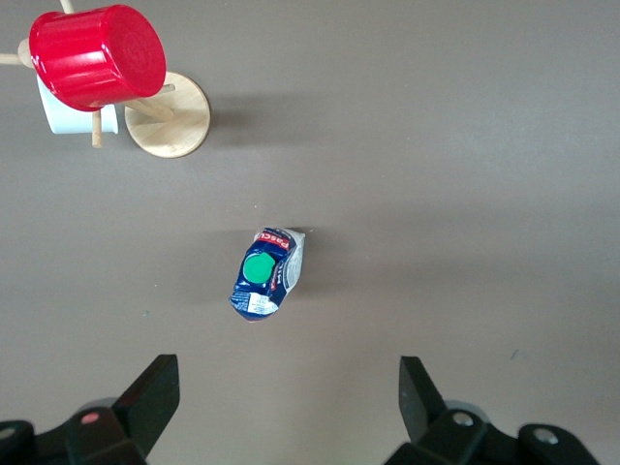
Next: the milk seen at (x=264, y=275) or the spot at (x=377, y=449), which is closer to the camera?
milk seen at (x=264, y=275)
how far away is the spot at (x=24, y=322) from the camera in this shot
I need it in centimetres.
61.5
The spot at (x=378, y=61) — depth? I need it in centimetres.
56.1
